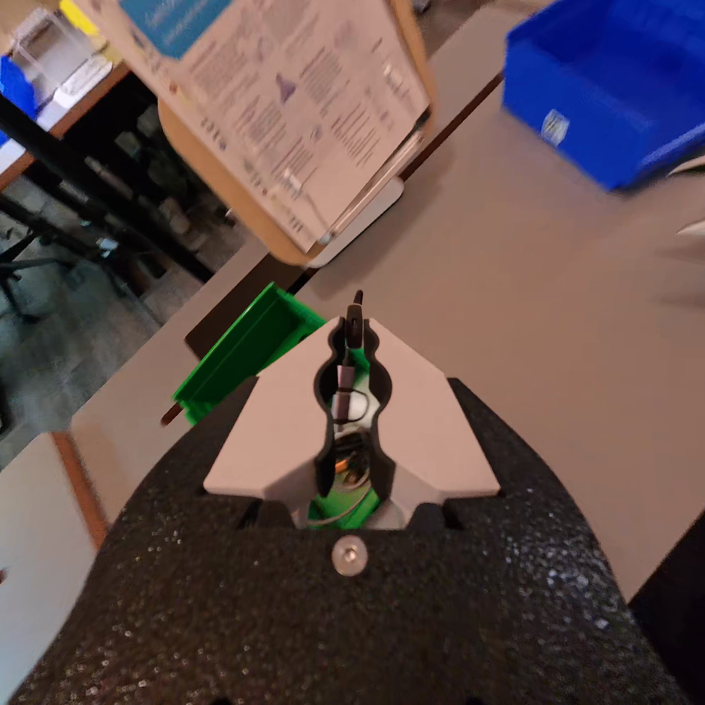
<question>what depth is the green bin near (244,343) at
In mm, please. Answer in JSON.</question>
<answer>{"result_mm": 446}</answer>
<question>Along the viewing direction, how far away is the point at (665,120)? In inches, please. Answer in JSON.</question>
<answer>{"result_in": 17.9}</answer>
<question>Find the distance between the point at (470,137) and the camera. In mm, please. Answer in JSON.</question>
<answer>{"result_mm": 543}</answer>
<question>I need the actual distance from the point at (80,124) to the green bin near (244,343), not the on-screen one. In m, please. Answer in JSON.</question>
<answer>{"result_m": 1.452}</answer>
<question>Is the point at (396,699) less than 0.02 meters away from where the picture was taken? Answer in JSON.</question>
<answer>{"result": false}</answer>
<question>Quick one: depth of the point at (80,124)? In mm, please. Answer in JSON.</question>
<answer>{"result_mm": 1162}</answer>
